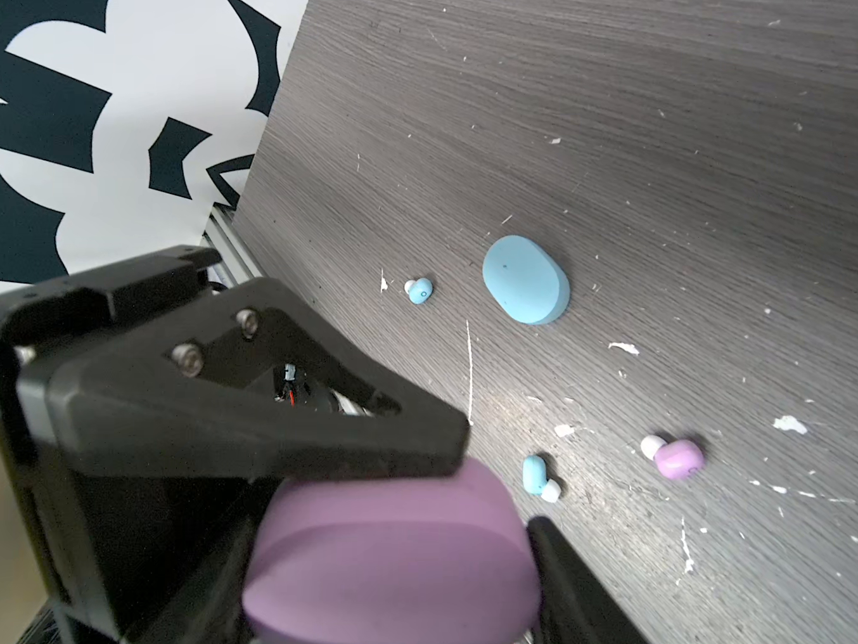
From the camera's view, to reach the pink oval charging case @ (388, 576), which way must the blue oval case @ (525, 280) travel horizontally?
left

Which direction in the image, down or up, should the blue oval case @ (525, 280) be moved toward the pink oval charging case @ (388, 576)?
down

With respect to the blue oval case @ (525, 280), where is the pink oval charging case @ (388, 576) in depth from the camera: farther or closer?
closer

